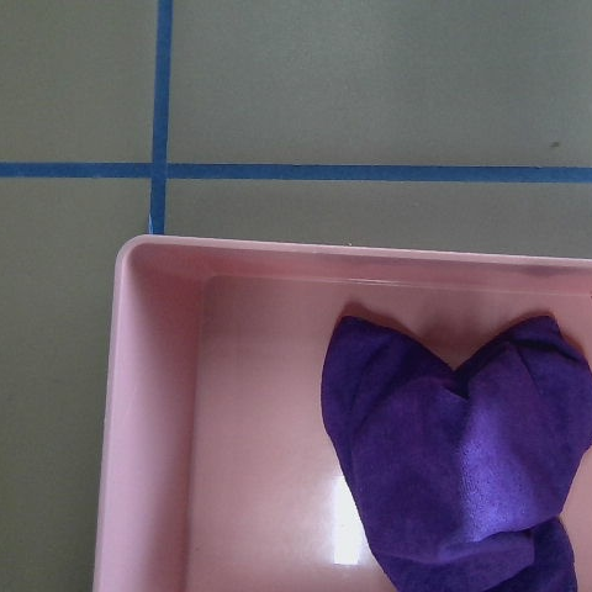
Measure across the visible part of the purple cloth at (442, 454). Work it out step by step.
True size ~ 14.6 cm
Edge pixels: (337, 454), (582, 454)
Size in pixels = 582 - 337 = 245 px
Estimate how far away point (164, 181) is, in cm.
38.0
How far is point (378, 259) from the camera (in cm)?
28.3
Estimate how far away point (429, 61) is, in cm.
38.0
